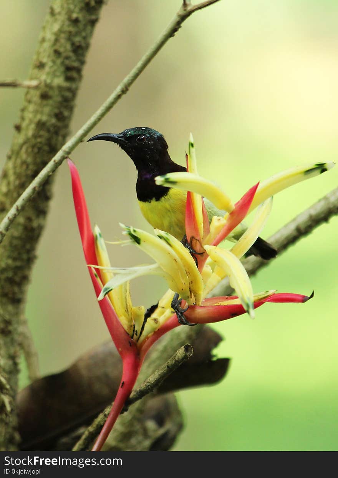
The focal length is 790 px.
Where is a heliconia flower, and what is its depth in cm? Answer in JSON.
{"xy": [180, 267], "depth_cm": 29.9}
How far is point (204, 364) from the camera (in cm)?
44.6
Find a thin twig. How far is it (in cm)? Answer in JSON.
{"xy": [136, 394], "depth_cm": 31.5}
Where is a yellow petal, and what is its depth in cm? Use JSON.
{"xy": [194, 195], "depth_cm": 31.3}
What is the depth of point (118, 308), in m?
0.321
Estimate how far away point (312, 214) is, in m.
0.449
